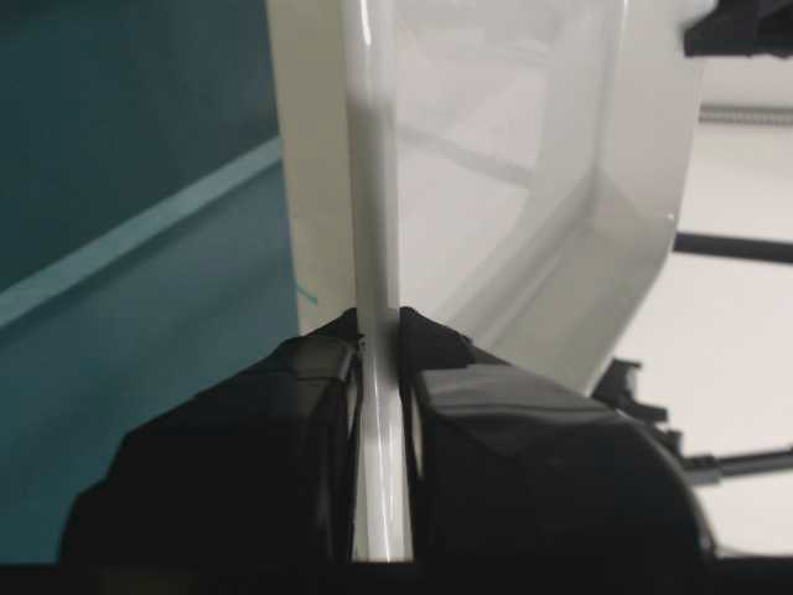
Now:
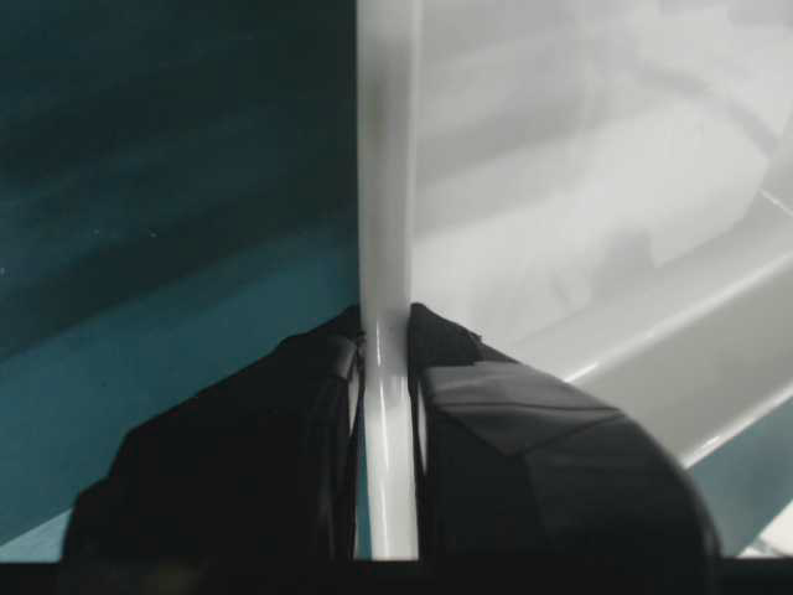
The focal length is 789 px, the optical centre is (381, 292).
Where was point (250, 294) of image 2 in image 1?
out of view
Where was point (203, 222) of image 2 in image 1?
out of view
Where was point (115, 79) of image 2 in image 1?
out of view
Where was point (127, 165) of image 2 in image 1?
out of view
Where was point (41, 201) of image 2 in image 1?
out of view
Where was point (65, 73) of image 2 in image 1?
out of view
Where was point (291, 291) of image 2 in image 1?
out of view
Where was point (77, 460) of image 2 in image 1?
out of view
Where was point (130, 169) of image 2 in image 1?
out of view
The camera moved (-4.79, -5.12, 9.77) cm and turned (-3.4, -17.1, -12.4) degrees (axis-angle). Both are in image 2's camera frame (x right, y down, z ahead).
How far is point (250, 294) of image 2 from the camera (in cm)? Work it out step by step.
Match in image 1: out of view, so can't triangulate
Depth by eye: about 16.9 cm
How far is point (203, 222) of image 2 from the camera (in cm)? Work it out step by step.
Match in image 1: out of view, so can't triangulate
Depth by eye: about 15.7 cm
